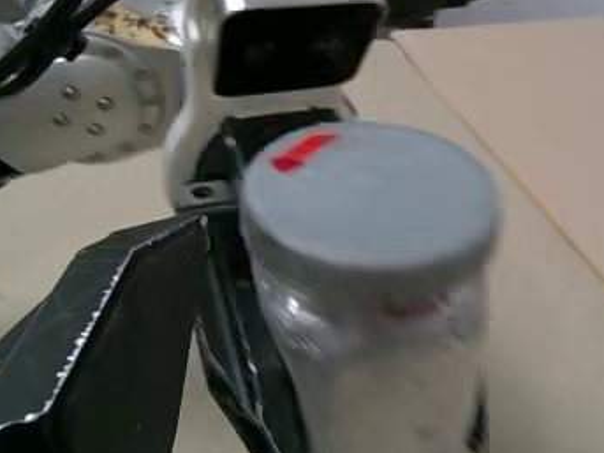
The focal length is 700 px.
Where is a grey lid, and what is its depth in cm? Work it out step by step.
Location: (354, 205)
Endpoints: (242, 208), (497, 208)
Size in the image = 497 − 242 = 255 px
True size ≈ 4.4 cm
Distance = focal length × true size ÷ size in the image = 700 × 4.4 ÷ 255 = 12.1 cm
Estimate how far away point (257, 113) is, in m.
0.199
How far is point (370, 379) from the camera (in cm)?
11.9
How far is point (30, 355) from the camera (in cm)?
6.3
